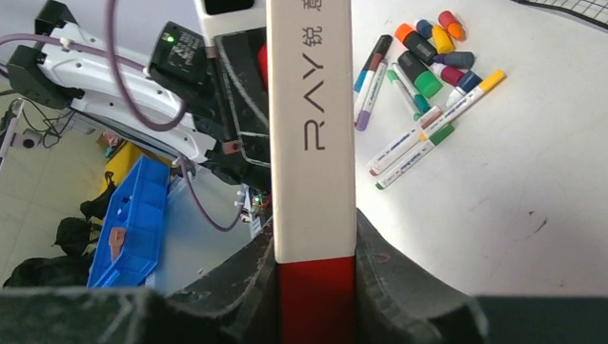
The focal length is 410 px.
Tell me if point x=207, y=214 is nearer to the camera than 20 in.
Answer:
nope
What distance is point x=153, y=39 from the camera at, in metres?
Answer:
Roughly 0.848 m.
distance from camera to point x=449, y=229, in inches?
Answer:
It's roughly 17.4 in from the lens.
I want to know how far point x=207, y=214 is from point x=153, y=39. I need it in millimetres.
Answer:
Around 376 mm.
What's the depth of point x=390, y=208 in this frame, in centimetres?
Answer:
Close to 51.7 cm.
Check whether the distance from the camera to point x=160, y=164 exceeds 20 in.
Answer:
yep
